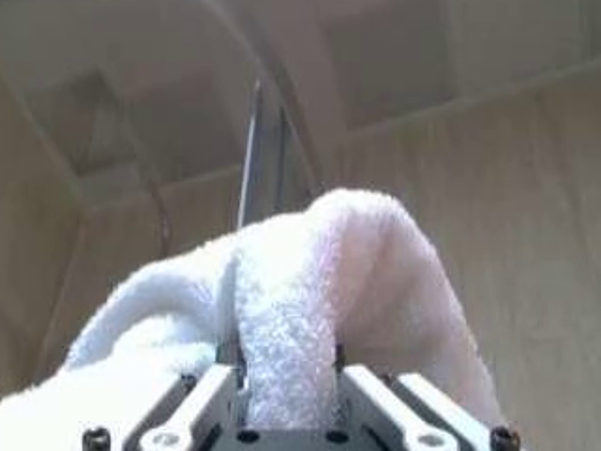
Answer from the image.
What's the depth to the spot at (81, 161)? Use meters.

about 1.48m

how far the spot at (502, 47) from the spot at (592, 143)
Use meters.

about 0.27m

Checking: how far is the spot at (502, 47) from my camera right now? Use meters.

about 1.58m

